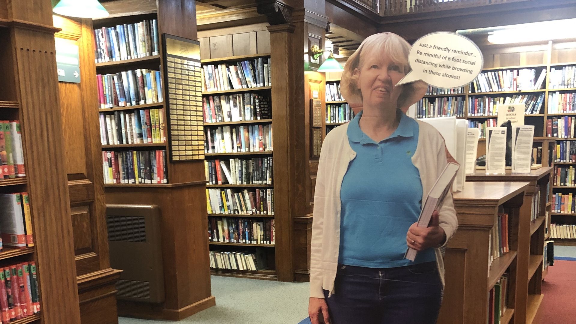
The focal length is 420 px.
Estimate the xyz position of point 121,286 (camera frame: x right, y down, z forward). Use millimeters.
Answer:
(-1246, 933, 3162)

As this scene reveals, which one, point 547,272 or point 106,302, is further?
point 547,272

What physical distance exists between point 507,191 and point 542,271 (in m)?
2.43

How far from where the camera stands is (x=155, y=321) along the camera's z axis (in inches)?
123

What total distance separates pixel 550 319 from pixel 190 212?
277 cm

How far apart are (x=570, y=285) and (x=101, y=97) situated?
438 cm

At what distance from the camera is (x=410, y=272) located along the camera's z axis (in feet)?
3.49

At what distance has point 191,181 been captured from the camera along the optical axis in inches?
125

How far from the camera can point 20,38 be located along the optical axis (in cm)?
192

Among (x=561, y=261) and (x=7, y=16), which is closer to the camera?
(x=7, y=16)

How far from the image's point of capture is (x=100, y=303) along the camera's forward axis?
8.39 feet

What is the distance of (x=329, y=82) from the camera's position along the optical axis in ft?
18.9

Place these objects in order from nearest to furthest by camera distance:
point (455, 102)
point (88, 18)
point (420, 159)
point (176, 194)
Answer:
point (420, 159) < point (88, 18) < point (176, 194) < point (455, 102)

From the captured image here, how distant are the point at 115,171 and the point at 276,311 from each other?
5.43ft

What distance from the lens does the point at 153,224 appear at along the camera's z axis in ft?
9.96

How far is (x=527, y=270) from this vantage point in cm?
230

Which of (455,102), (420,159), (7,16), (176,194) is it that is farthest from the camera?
(455,102)

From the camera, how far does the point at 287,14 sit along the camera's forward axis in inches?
143

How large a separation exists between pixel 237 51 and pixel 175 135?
1.39 metres

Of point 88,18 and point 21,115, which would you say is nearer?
point 21,115

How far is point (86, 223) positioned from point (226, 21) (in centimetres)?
227

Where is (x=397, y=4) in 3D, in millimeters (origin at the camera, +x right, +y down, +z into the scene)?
(1332, -1912, 5133)

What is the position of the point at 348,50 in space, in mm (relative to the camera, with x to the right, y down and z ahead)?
(821, -1509, 5723)
